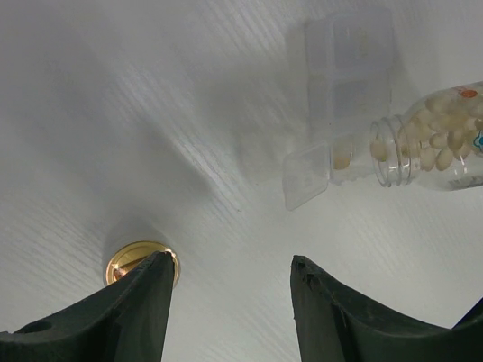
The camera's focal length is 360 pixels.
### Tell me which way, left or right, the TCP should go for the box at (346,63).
right

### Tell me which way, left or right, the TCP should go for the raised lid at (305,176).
right

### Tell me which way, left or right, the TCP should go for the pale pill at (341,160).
right

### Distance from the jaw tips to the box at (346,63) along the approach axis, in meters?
0.113

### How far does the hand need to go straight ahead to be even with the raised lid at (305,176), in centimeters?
7.3

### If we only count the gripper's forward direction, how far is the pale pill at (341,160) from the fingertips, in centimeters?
7.7

